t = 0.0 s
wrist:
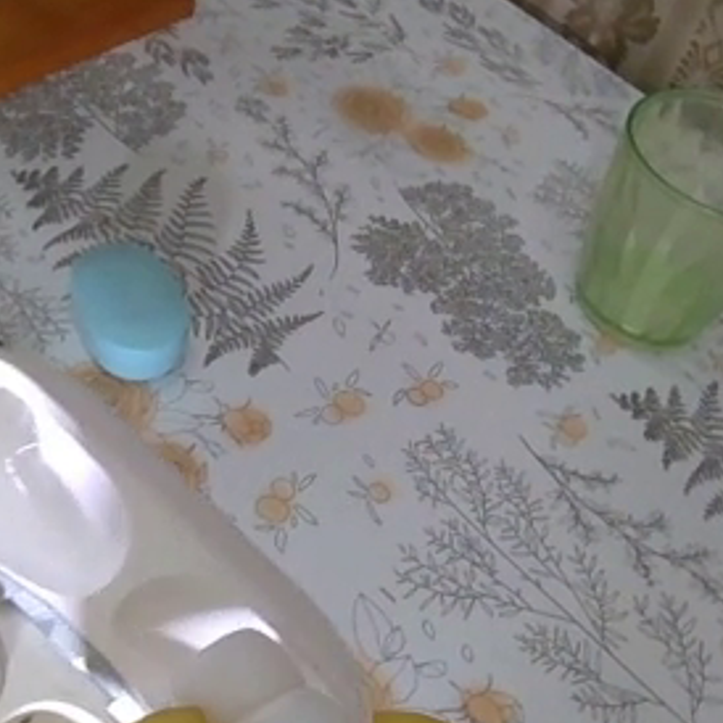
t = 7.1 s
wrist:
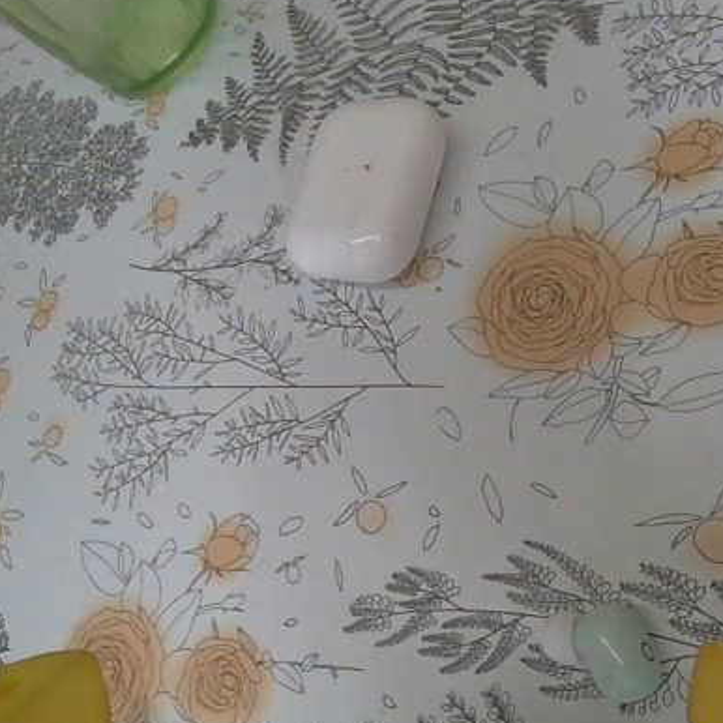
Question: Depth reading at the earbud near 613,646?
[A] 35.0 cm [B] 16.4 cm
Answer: B

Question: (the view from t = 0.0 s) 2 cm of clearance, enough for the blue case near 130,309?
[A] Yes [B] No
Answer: B

